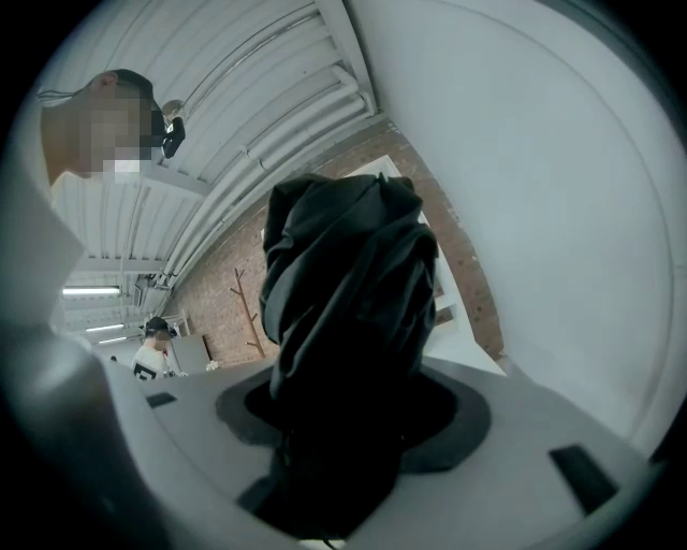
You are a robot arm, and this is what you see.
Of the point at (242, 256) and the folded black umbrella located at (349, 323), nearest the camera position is the folded black umbrella located at (349, 323).
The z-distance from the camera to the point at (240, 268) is 1.59 m.
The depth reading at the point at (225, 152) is 1.11 m.
